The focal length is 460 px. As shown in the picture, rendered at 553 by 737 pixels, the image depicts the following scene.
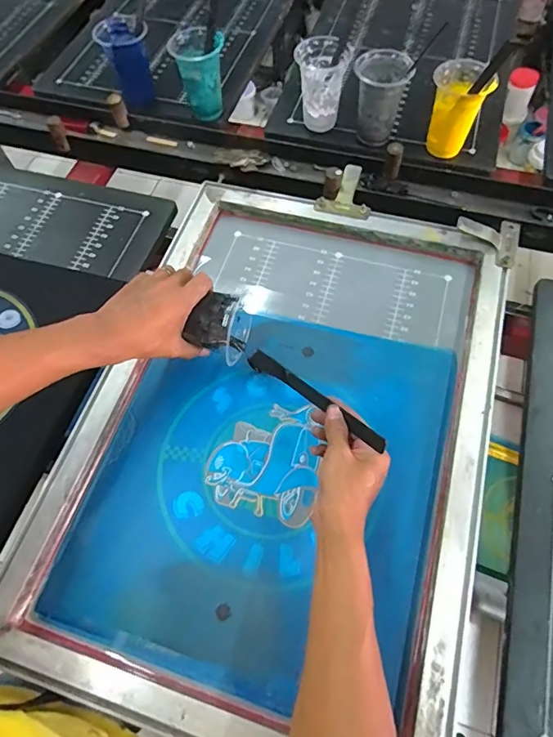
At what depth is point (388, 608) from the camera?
1.619ft

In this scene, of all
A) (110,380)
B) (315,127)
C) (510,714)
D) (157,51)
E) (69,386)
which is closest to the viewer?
(510,714)

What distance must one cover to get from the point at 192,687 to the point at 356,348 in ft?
1.38

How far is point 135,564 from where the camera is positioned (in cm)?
51.3

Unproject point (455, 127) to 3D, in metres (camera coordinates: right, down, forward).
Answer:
(0.284, -0.385, 0.730)

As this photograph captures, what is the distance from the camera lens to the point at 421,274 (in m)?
0.66

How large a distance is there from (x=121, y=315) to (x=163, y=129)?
52.8 cm

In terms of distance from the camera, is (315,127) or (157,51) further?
(157,51)

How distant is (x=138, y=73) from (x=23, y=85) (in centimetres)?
33.8

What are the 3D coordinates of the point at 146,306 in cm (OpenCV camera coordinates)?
(-13.4, -6.4, 47.3)

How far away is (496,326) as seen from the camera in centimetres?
59.8

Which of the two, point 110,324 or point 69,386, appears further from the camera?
point 69,386

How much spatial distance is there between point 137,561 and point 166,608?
6.0 centimetres

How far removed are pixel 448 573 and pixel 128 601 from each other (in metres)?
0.34

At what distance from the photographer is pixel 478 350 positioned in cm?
57.6

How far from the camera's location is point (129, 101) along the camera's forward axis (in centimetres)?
90.6

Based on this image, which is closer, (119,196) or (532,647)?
(532,647)

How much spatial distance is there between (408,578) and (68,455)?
40.6 centimetres

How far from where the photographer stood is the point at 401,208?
2.264 feet

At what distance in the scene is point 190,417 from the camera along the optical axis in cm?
57.9

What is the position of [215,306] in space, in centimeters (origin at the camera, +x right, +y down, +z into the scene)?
(-6.7, -6.8, 50.8)

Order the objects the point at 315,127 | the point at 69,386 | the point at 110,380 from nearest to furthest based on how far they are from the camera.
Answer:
the point at 110,380 < the point at 69,386 < the point at 315,127

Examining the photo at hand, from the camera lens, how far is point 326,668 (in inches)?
14.12
